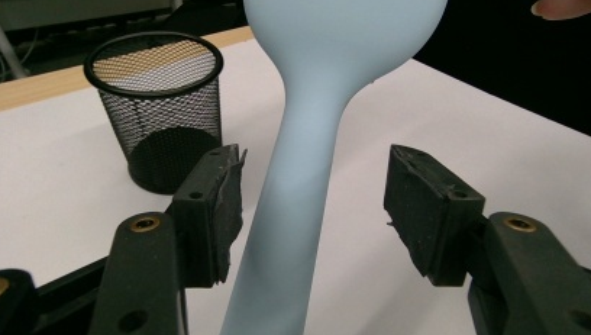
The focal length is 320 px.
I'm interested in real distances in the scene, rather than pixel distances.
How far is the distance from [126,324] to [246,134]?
283 millimetres

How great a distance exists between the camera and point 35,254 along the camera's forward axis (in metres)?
0.210

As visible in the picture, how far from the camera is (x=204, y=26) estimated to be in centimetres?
101.2

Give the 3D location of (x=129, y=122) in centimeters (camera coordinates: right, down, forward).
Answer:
(-11.0, -3.0, 20.7)

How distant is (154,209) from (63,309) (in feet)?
0.644

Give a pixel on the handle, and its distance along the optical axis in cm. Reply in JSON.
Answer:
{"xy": [294, 206], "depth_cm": 10.5}

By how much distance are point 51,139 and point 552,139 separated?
0.547m

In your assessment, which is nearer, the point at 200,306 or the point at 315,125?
the point at 315,125

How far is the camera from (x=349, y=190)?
0.283 meters

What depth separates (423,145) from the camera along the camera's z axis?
0.341 m

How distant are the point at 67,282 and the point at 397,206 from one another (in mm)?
88

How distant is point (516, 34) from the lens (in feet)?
1.806

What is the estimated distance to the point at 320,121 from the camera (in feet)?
0.358

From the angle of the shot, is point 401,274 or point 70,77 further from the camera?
point 70,77

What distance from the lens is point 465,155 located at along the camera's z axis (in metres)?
0.337

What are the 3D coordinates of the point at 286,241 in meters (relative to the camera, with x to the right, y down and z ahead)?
(-0.003, 0.024, 0.103)

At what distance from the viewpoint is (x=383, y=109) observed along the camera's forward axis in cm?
38.4

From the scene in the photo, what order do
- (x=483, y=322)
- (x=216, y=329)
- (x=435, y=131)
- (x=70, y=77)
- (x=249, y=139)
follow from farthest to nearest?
(x=70, y=77), (x=435, y=131), (x=249, y=139), (x=216, y=329), (x=483, y=322)
